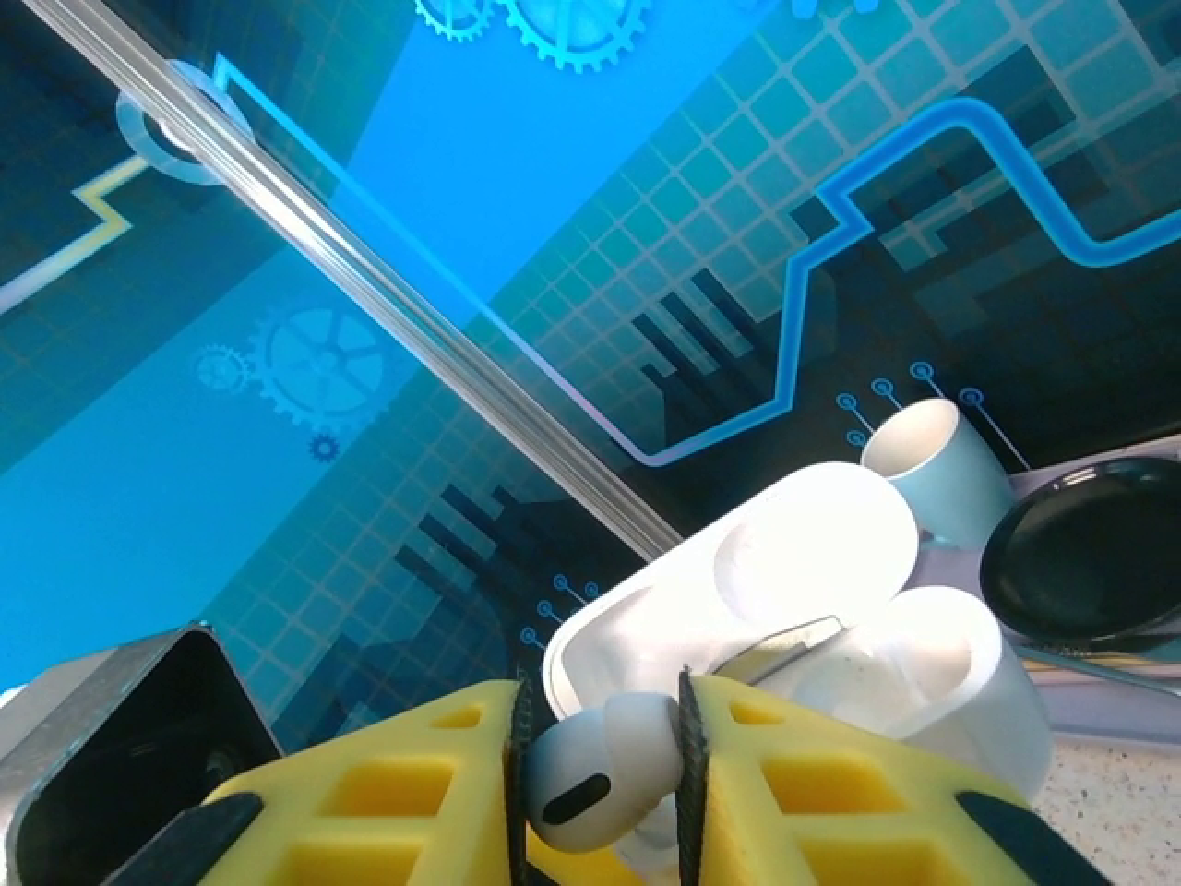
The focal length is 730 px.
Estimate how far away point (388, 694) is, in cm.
69.9
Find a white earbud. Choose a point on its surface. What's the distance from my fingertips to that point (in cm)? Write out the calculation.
Where the fingertips would meet: pixel (603, 718), depth ≈ 9.3 cm
White earbud: pixel (600, 766), depth ≈ 7.8 cm
Ahead = object depth - fingertip depth = 7.8 - 9.3 = -1.5 cm
Right of the fingertips ≈ -0.1 cm
Down from the fingertips ≈ 0.0 cm
Total distance = √(ahead² + right² + down²) = √((-1.5)² + (-0.1)² + 0.0²) = 1.5 cm
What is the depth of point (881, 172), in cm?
48.3
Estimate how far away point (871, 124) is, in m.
0.465
